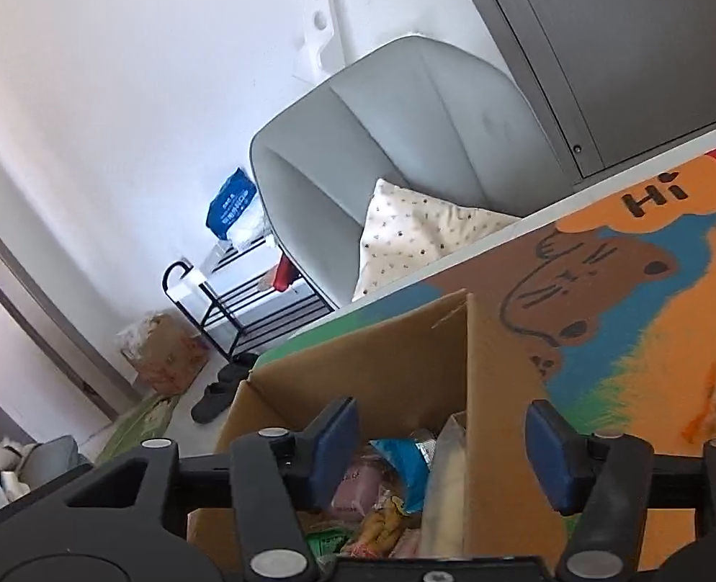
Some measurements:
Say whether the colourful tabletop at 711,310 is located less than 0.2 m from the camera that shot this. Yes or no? no
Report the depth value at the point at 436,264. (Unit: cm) approx. 49.3 cm
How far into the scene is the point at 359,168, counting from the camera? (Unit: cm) approx. 83.8 cm
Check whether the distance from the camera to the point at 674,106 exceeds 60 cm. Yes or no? yes
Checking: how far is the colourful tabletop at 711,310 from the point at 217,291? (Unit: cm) approx. 226.5 cm
